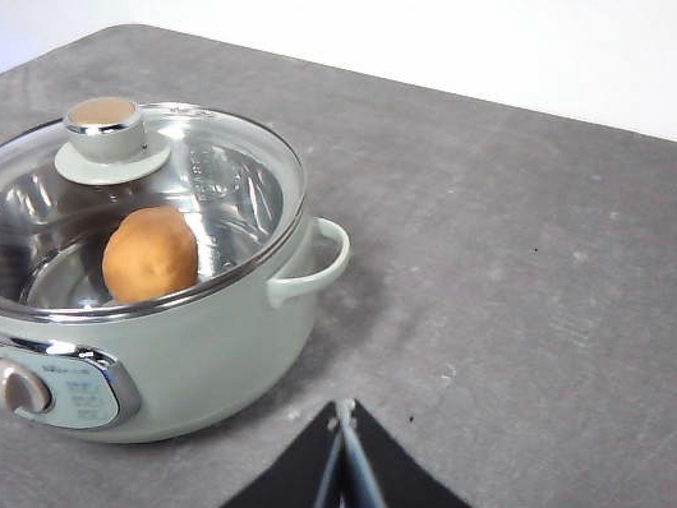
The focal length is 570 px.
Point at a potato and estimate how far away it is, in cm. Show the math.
Location: (151, 253)
Edge pixels: (101, 265), (195, 241)
Apparent span = sqrt((195 - 101)**2 + (265 - 241)**2) = 97 px
Physical span ~ 6.6 cm
Depth = focal length * physical span / apparent span = 570 * 6.6 / 97 = 38.8 cm
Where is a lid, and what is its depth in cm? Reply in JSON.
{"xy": [118, 206], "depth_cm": 43.6}
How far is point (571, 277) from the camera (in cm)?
53.0
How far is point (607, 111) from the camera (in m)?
0.730
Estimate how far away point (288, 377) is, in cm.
44.8
